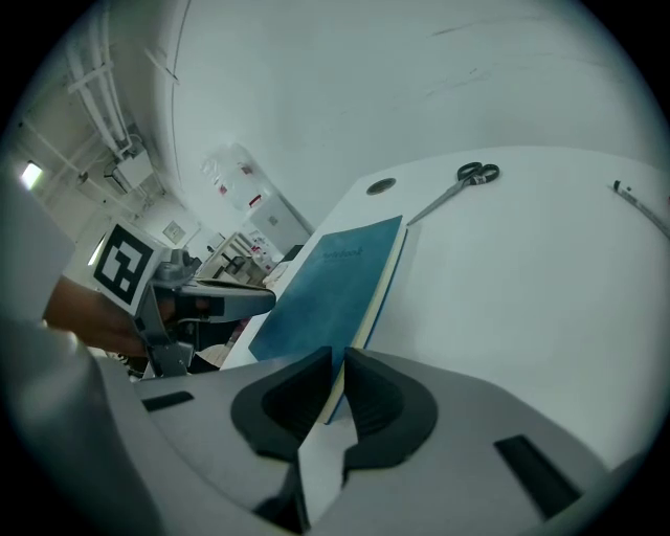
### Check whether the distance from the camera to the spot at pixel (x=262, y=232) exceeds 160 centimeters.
Nope

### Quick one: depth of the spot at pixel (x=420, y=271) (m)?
Around 0.141 meters

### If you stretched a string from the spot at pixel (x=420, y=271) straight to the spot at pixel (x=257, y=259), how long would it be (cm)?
Around 202.2 centimeters

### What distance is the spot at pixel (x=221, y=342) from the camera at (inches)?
Around 6.1 inches

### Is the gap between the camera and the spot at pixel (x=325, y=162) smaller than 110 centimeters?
Yep

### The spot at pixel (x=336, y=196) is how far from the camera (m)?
Around 0.821 meters

